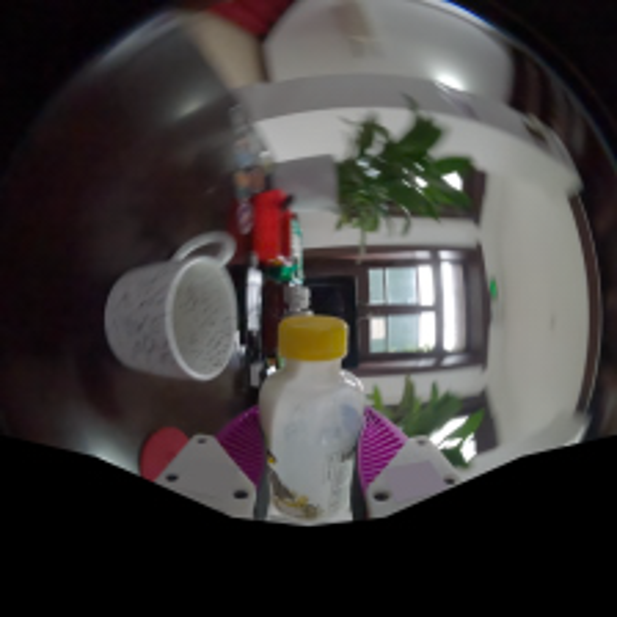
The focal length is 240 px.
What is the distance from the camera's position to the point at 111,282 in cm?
14.2

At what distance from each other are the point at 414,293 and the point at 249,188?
351.8 cm

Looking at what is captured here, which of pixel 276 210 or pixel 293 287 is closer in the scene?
pixel 276 210

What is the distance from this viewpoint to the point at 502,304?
280.9 cm

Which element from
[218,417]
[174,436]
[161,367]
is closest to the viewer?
[161,367]

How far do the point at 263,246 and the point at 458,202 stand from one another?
45.7cm

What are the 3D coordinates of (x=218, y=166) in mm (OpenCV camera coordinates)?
(-137, -213, 300)

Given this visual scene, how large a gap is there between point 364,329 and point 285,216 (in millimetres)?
3286

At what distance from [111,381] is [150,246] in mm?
129

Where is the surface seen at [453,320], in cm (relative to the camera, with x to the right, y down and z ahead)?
(226.6, 20.9, 331.7)

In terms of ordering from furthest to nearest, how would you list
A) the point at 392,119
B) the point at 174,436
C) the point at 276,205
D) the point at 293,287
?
the point at 392,119 > the point at 293,287 > the point at 276,205 > the point at 174,436

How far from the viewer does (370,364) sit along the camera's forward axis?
3.311m

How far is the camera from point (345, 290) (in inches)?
43.94

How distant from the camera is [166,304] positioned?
0.122 metres

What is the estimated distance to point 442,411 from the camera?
507 mm

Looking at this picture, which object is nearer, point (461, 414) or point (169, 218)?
point (169, 218)

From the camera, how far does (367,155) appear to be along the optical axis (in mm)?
483

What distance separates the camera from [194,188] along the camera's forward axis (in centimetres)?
24.9

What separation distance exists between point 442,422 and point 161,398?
607 millimetres

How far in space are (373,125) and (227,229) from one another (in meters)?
0.388

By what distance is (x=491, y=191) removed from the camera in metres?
2.541

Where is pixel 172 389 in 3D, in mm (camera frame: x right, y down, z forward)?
(-142, 85, 210)

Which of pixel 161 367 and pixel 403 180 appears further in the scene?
pixel 403 180
